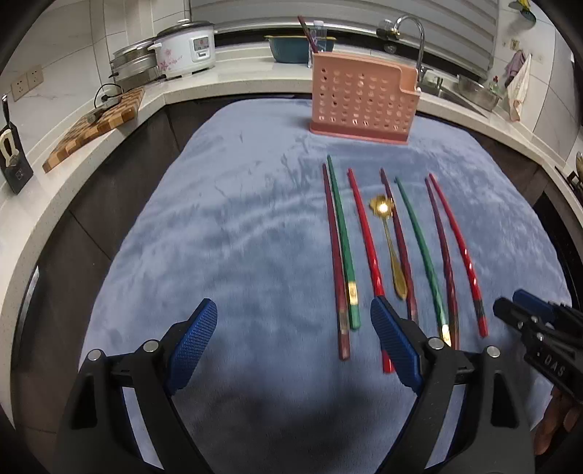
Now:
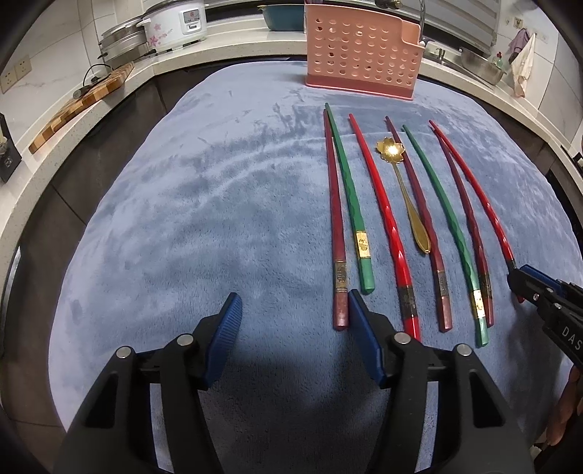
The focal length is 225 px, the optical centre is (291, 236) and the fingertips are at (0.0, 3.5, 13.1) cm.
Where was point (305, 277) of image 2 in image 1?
[309, 317]
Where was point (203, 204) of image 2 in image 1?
[226, 256]
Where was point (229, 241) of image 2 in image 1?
[250, 289]
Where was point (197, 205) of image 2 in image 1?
[222, 257]
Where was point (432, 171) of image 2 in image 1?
[416, 223]
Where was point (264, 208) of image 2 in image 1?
[277, 262]
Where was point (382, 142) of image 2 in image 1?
[375, 199]
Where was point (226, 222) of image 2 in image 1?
[248, 273]
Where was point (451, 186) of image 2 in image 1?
[433, 236]
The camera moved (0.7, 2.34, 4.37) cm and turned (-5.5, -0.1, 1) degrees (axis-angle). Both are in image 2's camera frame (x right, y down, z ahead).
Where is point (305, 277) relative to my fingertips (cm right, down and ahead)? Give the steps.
In image 1: (309, 317)
Lens distortion: too large to triangulate
Estimated depth: about 12.6 cm
Right of the camera = (x - centre x) * depth / focal length = (305 - 291) * 12.6 / 225 = 0.8 cm
Down from the camera = (y - centre y) * depth / focal length = (277 - 236) * 12.6 / 225 = 2.3 cm
Offset = (right, down, depth) - fingertips = (0.8, 2.3, 12.6) - (0.0, 3.5, 13.1) = (0.8, -1.2, -0.5) cm
Is that point where the fingertips would close? maybe
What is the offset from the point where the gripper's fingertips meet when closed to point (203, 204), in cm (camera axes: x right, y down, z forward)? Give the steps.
In image 1: (226, 256)
Lens distortion: too large to triangulate
Estimated depth: about 15.4 cm
Right of the camera: about -6.5 cm
Down from the camera: about -2.4 cm
Offset = (right, down, depth) - fingertips = (-6.5, -2.4, 15.4) - (0.0, 3.5, 13.1) = (-6.5, -5.9, 2.3) cm
Is that point where the fingertips would close? no
